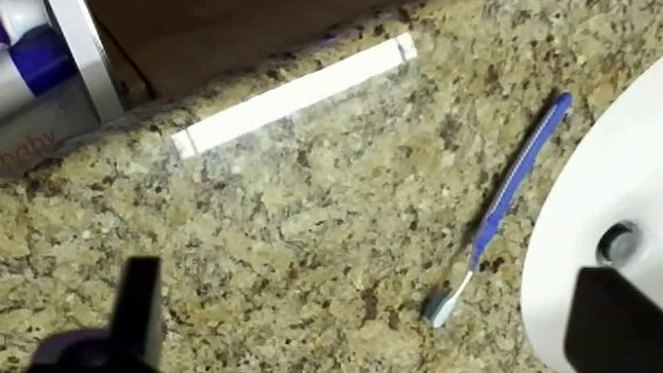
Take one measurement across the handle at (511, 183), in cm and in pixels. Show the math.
Actual size: about 12.9 cm
Edge pixels: (471, 255), (565, 92)
Size in the image = sqrt((565 - 471)^2 + (255 - 92)^2) = 188 px
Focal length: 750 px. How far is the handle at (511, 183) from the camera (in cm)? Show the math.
Distance from the camera = focal length * actual size / size in the image = 750 * 12.9 / 188 = 51.5 cm
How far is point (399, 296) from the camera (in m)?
0.545
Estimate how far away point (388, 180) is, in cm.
50.4
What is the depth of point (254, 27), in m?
0.624
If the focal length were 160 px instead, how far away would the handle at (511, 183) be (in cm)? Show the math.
Distance from the camera = focal length * actual size / size in the image = 160 * 12.9 / 188 = 11.0 cm
